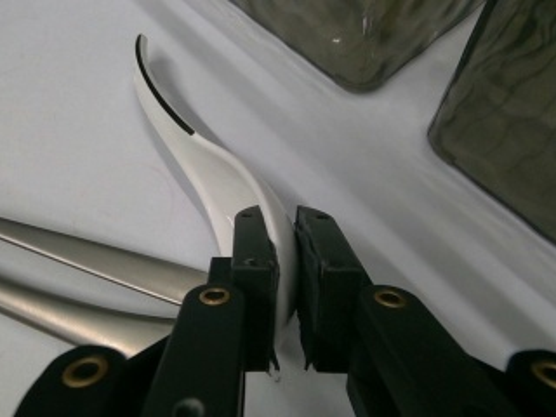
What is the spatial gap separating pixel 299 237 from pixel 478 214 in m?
0.06

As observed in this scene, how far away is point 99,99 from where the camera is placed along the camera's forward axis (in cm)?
15.7

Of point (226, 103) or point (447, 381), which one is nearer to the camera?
point (447, 381)

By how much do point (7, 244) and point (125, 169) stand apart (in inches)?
1.95

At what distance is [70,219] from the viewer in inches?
5.30

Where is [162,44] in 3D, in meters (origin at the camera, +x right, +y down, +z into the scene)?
(-0.052, -0.074, 0.166)

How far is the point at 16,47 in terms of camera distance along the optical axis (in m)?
0.18

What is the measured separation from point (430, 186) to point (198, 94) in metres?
0.09

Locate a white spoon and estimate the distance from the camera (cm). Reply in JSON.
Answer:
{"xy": [223, 178], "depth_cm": 10.5}

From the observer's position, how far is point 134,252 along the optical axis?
11.0 centimetres

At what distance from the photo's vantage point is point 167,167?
13.9 centimetres

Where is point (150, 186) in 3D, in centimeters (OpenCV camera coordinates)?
(-4.8, -0.8, 13.7)

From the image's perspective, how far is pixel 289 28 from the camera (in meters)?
0.15

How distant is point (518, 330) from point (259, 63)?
128 millimetres

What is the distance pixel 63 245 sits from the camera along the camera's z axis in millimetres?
108

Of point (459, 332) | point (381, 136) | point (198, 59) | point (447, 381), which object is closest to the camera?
point (447, 381)

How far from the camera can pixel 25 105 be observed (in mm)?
160

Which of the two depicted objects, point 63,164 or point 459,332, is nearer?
point 459,332
